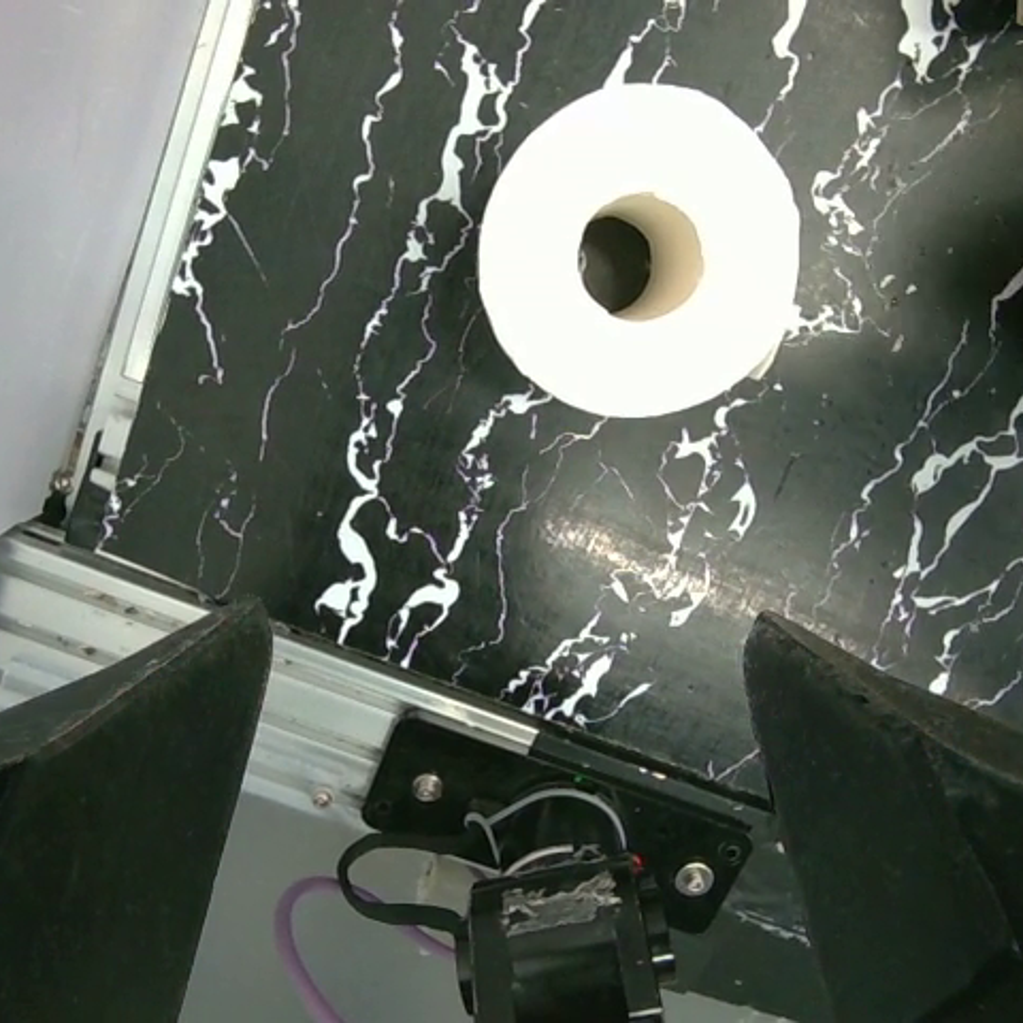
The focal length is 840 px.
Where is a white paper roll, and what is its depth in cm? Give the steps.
Position in the image: (657, 158)
Edges: (639, 86), (639, 416)
Span in the image = 416 - 86 = 330 px
Real span ≈ 10.2 cm
Distance from the camera = focal length × real span / span in the image = 840 × 10.2 / 330 = 26.0 cm
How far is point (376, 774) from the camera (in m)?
0.43
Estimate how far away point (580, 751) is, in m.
0.43
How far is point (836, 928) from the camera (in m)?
0.10
